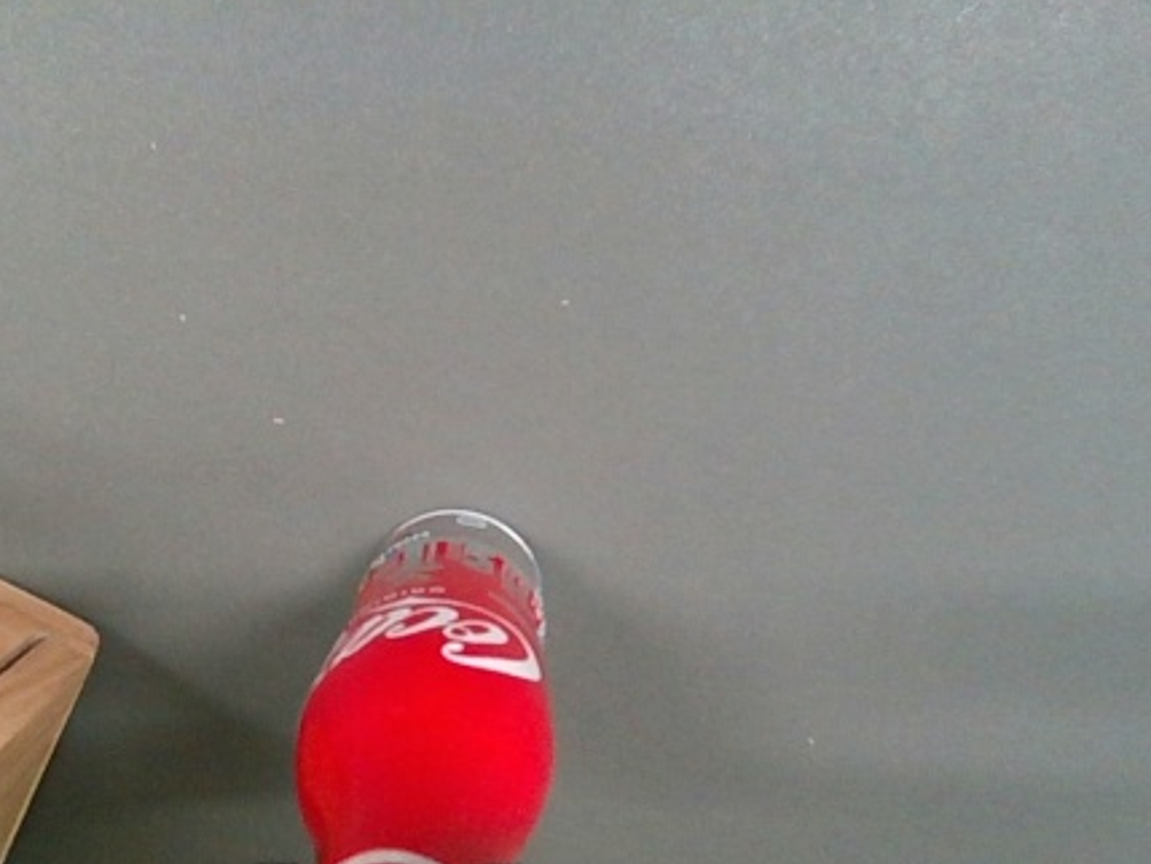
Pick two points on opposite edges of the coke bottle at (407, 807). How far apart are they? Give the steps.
True span: about 4.2 cm
Opposite edges: (302, 803), (538, 814)
Span in the image = sqrt((538 - 302)^2 + (814 - 803)^2) = 236 px
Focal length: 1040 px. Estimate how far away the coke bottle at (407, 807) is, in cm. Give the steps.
Distance = focal length * true span / span in the image = 1040 * 4.2 / 236 = 18.5 cm
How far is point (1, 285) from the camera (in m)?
0.287
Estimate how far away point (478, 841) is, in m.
0.167
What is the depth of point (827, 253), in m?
0.281
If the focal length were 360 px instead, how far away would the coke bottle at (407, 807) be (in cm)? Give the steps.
Distance = focal length * true span / span in the image = 360 * 4.2 / 236 = 6.4 cm
